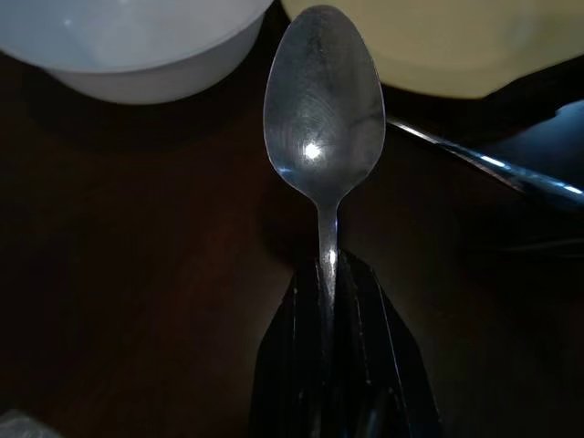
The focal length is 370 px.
Order the point at (x=95, y=313) and the point at (x=10, y=156) by distance to the camera: which is closest?
Answer:
The point at (x=95, y=313)
How far does the camera sit from the point at (x=522, y=41)? No need to be exact.
Answer:
Around 22 cm
Which is closer to where the photo was taken from, the point at (x=386, y=311) or the point at (x=418, y=252)?
Answer:
The point at (x=386, y=311)
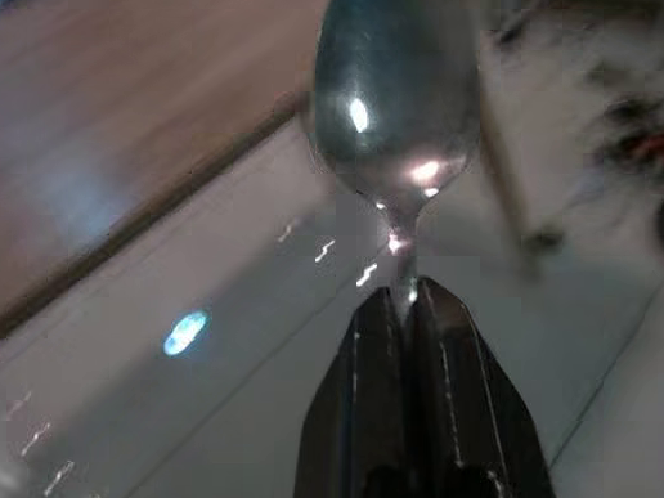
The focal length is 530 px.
Order the point at (x=48, y=268) and the point at (x=498, y=435) by distance to the camera: which is closest?
Answer:
The point at (x=498, y=435)
How far does the camera sit from the point at (x=424, y=396)? No need to be exact.
Answer:
Around 7 cm
Which is closer to where the photo was taken from, the point at (x=659, y=299) or the point at (x=387, y=294)?
Answer:
The point at (x=387, y=294)
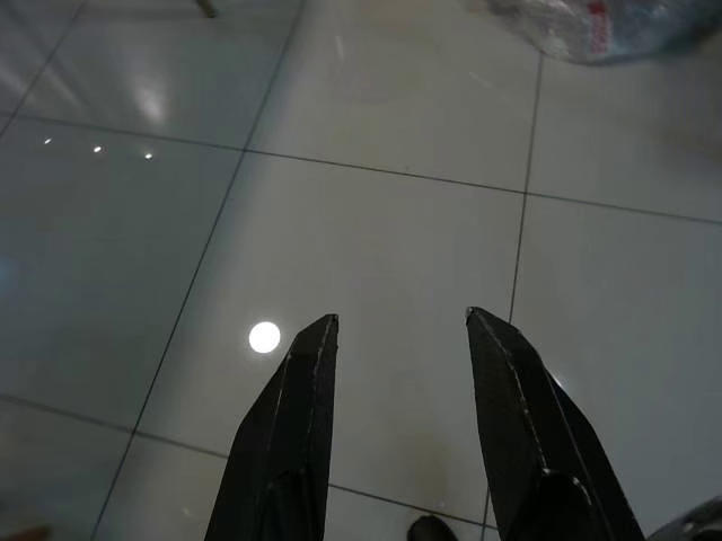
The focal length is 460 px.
Order the point at (x=546, y=455) and the point at (x=675, y=165) by distance to the camera: which is closest?
Answer:
The point at (x=546, y=455)
How far does the camera sit from the point at (x=260, y=77)? No need to be exact.
Answer:
Around 99 cm
Which is closer to where the photo was taken from, the point at (x=226, y=299) or the point at (x=300, y=443)?
Answer:
The point at (x=300, y=443)
